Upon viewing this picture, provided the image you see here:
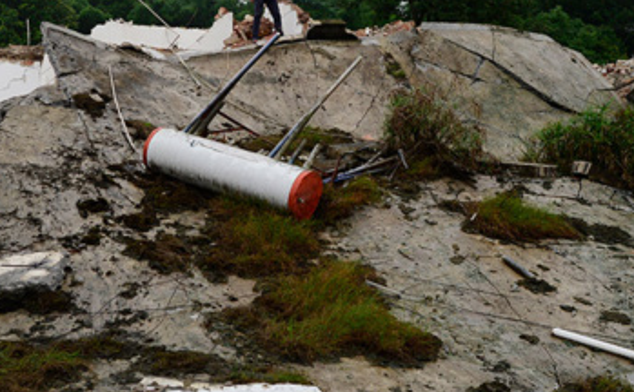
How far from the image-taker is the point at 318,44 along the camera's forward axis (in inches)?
331

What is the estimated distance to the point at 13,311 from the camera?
313 centimetres

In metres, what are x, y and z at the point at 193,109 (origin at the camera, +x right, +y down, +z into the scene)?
(-1.43, -0.99, 6.49)

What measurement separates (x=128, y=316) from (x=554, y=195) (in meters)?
4.11

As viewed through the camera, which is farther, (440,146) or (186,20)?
(186,20)

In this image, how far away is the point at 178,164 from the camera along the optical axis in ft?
15.1

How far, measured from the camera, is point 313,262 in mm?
4082

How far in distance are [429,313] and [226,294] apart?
49.6 inches

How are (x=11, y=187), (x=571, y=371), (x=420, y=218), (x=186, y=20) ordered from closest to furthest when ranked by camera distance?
(x=571, y=371), (x=11, y=187), (x=420, y=218), (x=186, y=20)

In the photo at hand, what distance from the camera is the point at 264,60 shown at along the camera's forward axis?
7854mm

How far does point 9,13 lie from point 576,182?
32754 millimetres

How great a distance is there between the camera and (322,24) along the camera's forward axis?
841 cm

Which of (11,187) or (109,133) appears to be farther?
(109,133)

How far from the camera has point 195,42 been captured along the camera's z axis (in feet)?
66.1

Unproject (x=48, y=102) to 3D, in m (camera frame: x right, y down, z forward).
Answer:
(-2.53, -0.87, 5.17)

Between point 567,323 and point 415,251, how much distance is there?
1.10 metres

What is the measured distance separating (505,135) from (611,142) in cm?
159

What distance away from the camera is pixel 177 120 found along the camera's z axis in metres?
6.11

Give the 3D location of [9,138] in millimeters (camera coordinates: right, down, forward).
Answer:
(-2582, -475, 4611)

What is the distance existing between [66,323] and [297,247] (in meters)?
1.64

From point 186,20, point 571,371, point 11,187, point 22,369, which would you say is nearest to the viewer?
point 22,369

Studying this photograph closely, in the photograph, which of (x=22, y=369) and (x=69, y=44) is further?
(x=69, y=44)

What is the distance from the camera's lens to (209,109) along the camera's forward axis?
523cm
